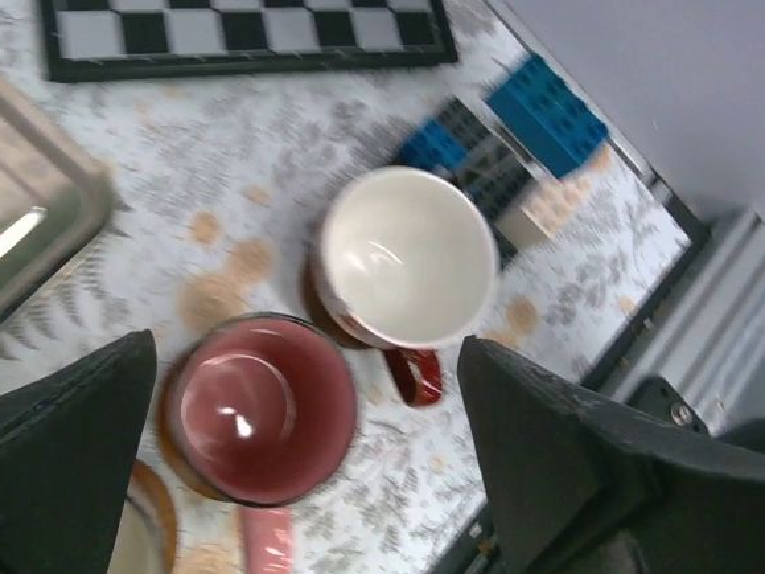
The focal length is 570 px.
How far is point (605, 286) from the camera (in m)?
0.479
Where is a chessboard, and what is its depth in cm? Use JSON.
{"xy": [147, 16], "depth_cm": 40.1}
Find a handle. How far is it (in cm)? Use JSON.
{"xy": [412, 363], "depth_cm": 33.8}
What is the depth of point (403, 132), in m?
0.461
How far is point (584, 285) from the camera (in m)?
0.474
